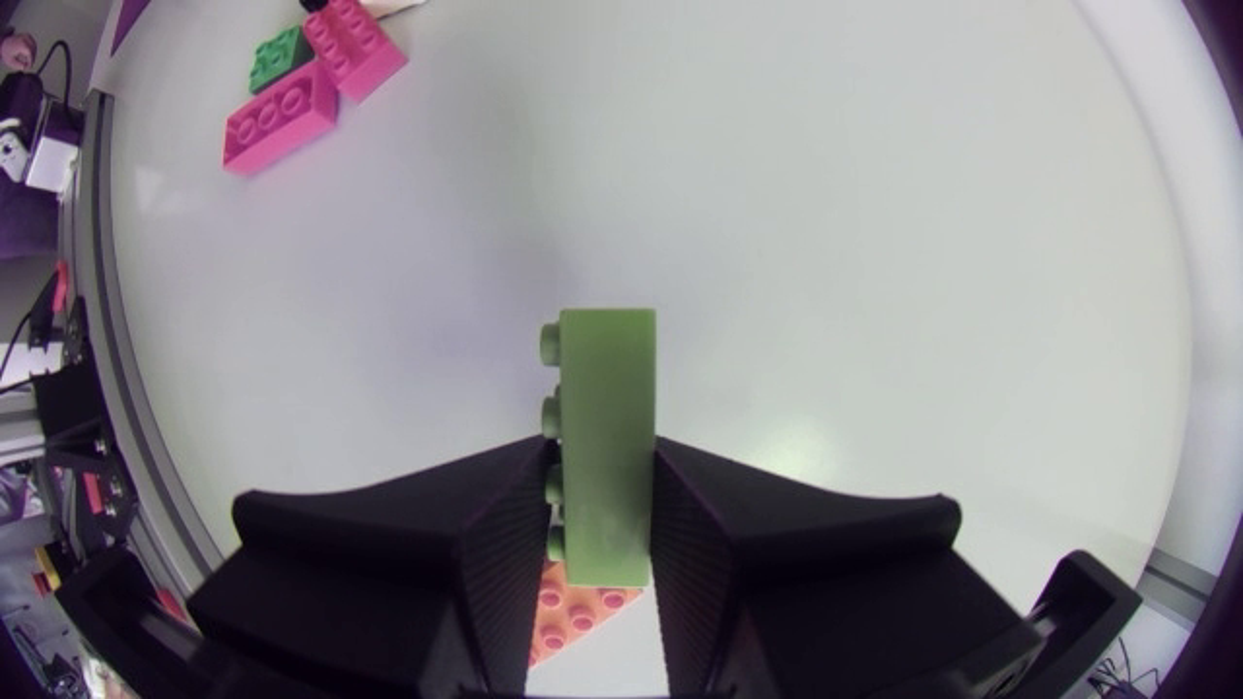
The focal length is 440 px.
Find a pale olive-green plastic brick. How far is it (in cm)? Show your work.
Pixel: (606, 439)
Edge pixels: (560, 449), (653, 449)
Apparent size = 653 - 560 = 93 px
True size ≈ 2.2 cm
Distance from the camera = focal length × true size / apparent size = 440 × 2.2 / 93 = 10.4 cm
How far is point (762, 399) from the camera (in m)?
0.155
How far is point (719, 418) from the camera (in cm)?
15.5
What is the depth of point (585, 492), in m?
0.101
